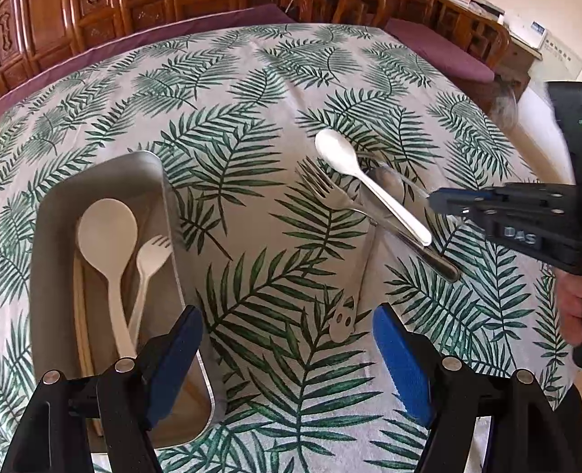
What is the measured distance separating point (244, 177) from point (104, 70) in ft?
1.41

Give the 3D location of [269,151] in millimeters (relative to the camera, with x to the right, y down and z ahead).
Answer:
(-22, -87, 276)

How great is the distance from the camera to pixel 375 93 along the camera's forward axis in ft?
1.16

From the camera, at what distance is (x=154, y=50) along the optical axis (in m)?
0.41

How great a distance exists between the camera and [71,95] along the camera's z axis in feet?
1.11

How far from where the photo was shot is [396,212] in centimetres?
24.0

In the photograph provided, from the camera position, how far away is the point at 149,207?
0.23 m

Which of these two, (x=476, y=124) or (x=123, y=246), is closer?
(x=123, y=246)

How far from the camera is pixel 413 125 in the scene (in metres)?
0.33

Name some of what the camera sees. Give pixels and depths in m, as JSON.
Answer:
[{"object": "cream plastic spoon", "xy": [107, 231], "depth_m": 0.190}, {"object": "white panda-handled spoon", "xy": [344, 322], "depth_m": 0.196}, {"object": "cream plastic fork", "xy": [151, 258], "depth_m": 0.186}, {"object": "metal fork", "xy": [326, 190], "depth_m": 0.255}, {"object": "grey metal tray", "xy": [62, 217], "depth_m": 0.187}, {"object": "leaf-print cloth", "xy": [243, 77], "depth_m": 0.351}]

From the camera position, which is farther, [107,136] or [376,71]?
[376,71]

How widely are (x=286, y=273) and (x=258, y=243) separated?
3.4 centimetres

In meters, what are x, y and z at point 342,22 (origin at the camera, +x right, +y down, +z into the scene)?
(0.145, -0.590, 0.595)

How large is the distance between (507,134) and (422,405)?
6.245 feet

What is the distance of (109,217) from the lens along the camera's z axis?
194 mm

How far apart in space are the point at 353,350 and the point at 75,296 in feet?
0.75

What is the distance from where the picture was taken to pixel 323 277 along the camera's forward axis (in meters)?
0.21

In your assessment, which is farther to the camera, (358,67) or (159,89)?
(358,67)
